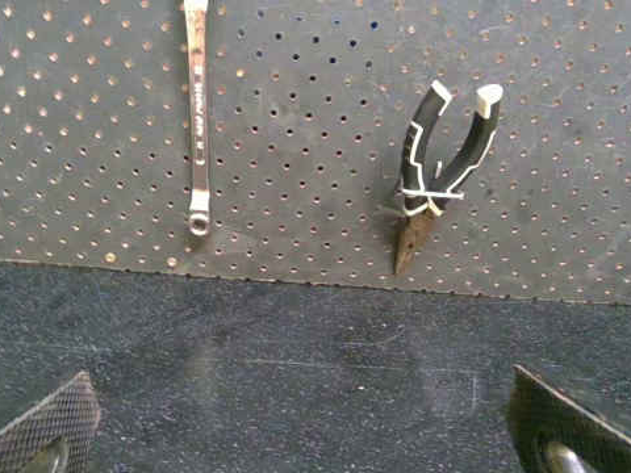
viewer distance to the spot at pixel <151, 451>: 22.6 cm
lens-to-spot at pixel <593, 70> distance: 31.0 cm
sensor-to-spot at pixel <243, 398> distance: 26.3 cm
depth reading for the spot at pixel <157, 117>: 31.0 cm
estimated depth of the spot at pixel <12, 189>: 33.0 cm
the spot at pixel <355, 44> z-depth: 29.4 cm
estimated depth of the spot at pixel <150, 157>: 32.3 cm
